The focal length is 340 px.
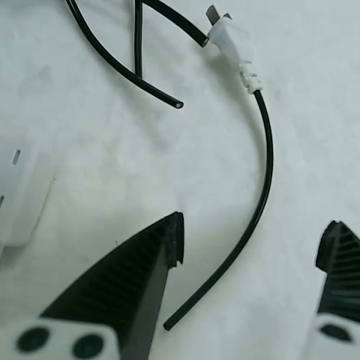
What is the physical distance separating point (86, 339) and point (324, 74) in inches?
6.58

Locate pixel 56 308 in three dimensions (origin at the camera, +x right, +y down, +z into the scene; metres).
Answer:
(-0.030, 0.031, 0.086)

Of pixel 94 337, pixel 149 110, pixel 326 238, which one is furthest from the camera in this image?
pixel 149 110

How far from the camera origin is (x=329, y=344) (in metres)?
0.07

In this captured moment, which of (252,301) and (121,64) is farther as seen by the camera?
(121,64)

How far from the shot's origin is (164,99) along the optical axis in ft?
0.50

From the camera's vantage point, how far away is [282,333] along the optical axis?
150mm

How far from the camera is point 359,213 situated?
0.16 m

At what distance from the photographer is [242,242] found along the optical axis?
0.516ft

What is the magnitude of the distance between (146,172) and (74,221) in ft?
0.14

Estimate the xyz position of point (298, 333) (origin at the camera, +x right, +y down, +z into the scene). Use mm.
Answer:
(52, 68, 150)

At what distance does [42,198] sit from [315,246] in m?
0.13

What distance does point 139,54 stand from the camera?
0.19 meters

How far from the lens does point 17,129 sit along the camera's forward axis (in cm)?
18.9

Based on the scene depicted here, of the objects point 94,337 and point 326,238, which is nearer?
point 94,337

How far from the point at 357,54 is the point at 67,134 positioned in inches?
6.33

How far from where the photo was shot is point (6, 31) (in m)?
0.21

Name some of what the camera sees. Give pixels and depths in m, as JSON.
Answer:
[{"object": "white tabletop", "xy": [347, 112], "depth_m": 0.171}]
